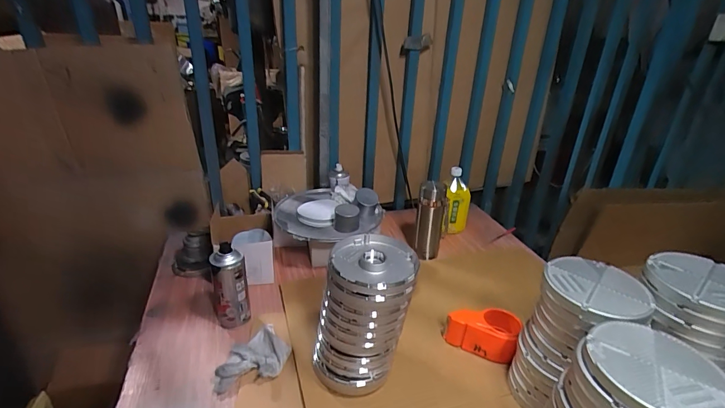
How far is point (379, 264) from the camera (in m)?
0.569
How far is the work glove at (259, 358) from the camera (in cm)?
66.5
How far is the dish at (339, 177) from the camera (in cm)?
96.8
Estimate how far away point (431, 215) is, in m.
0.935
